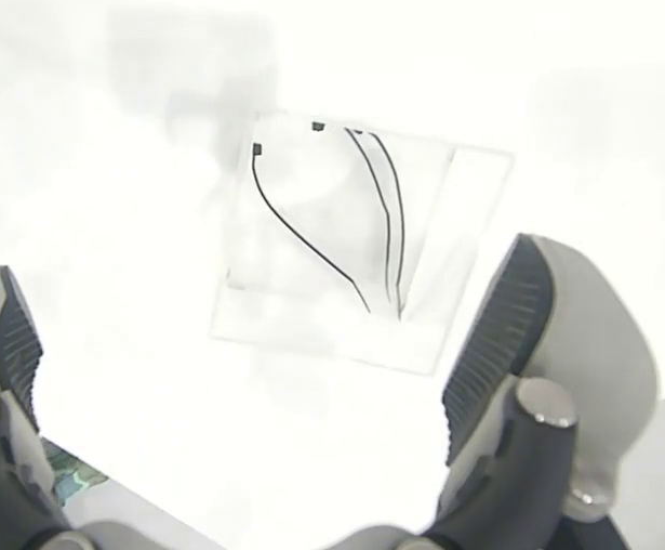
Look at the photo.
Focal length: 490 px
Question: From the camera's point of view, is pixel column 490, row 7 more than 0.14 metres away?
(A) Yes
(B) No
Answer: A

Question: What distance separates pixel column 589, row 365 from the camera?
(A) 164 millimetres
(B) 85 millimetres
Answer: B

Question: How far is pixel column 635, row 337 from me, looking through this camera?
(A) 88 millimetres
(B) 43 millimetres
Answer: A

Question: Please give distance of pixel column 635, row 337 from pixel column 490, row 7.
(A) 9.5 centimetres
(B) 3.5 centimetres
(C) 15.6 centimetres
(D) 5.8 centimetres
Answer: C

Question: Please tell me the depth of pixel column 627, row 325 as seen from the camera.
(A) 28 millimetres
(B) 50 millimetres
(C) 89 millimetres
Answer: C

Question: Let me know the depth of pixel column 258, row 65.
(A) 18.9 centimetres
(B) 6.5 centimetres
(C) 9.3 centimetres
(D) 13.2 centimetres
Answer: A

